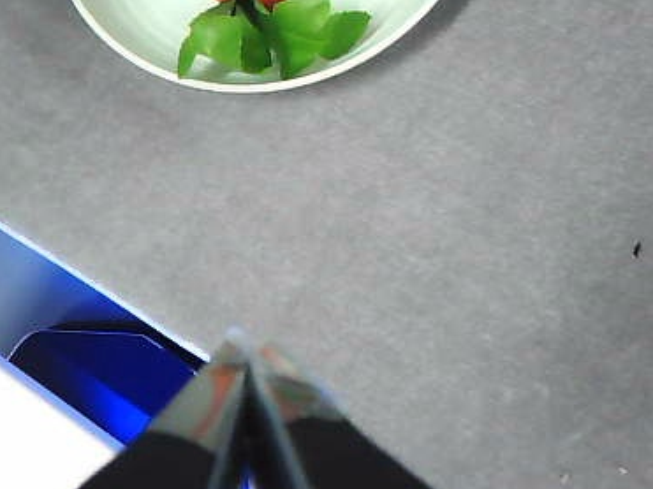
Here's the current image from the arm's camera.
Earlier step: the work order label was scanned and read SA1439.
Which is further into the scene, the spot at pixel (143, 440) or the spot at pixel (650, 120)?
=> The spot at pixel (650, 120) is more distant.
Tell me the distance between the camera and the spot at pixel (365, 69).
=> I'd say 356 mm.
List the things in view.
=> Pale dish, green leaves with something red, blue object, gripper, grey surface
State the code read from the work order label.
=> SA1439
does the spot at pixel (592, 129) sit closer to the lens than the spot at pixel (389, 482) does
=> no
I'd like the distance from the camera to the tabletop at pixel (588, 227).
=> I'd say 333 mm.
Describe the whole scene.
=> A grey surface fills most of the view, with a pale round dish at the top holding green leaves and a bit of something red. A blue object with a pale edge sits at the lower left. The blurry tips of a gripper reach in from the bottom.
